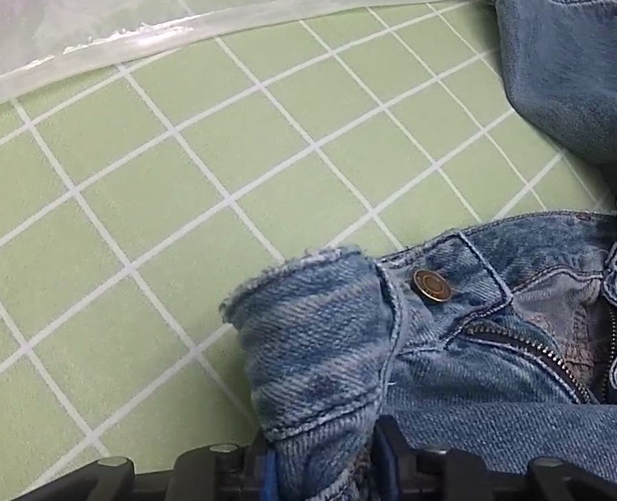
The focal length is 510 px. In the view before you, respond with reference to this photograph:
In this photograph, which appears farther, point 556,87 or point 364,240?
point 556,87

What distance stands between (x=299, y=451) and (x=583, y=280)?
16.1cm

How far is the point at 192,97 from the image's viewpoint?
209mm

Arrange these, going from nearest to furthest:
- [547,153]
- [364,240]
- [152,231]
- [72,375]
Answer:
[72,375], [152,231], [364,240], [547,153]

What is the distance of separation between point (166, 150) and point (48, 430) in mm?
114

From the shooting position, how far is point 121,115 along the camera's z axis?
195 mm

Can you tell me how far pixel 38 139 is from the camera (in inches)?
7.07

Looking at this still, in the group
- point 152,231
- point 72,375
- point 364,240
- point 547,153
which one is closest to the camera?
point 72,375

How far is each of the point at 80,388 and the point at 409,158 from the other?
172mm

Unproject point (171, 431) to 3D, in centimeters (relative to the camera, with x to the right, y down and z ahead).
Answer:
(-4.6, 6.0, 15.9)

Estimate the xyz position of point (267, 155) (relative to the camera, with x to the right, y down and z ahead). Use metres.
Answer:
(-0.017, -0.039, 0.210)

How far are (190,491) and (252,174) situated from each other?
14.4 cm

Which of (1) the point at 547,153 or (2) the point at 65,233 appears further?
(1) the point at 547,153

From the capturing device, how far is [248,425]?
0.168 metres

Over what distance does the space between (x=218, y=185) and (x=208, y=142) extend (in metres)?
0.020

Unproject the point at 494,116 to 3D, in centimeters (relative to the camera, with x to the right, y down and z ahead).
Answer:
(10.4, -7.8, 26.8)

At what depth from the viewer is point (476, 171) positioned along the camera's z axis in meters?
0.247

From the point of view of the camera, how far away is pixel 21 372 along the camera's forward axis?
5.87 inches

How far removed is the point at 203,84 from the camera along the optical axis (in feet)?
0.699

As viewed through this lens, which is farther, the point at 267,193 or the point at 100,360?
the point at 267,193

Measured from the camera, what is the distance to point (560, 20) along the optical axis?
31.5 cm

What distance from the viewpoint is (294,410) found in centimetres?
11.9
